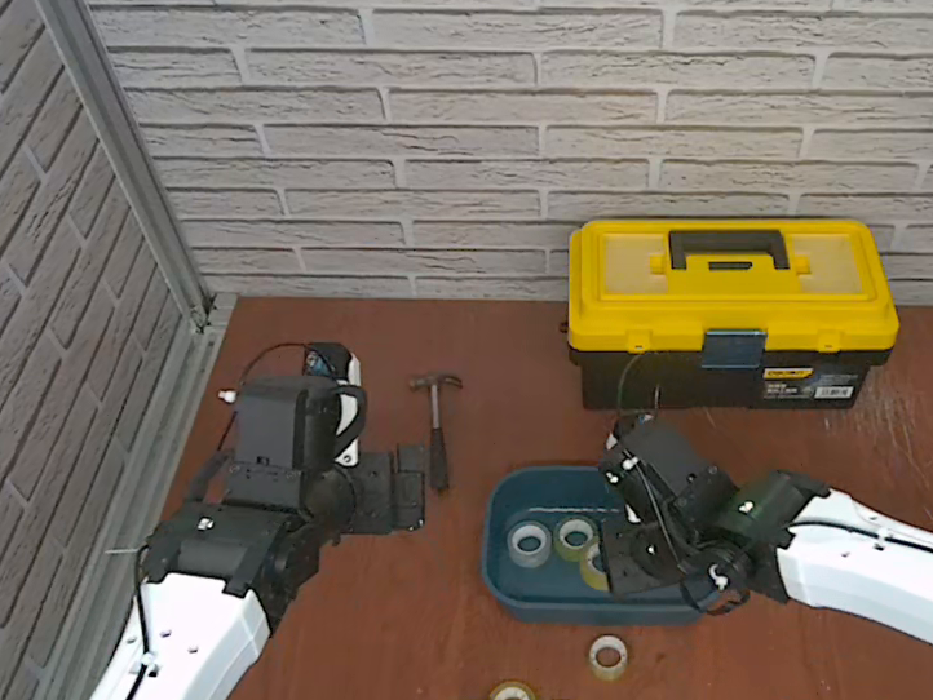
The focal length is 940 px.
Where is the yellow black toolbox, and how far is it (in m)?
(662, 313), 1.005 m
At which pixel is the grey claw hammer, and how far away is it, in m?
(430, 382), 1.129 m
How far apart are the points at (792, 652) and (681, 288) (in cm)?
39.3
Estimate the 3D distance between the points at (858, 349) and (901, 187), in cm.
23.8
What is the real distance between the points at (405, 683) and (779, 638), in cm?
37.6
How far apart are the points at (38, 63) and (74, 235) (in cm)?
17.1
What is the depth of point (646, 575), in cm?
76.5
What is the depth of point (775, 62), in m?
1.003
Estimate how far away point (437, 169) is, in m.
1.113
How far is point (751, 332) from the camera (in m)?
1.004
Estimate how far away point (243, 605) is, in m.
0.512
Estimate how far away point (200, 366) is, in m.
1.183
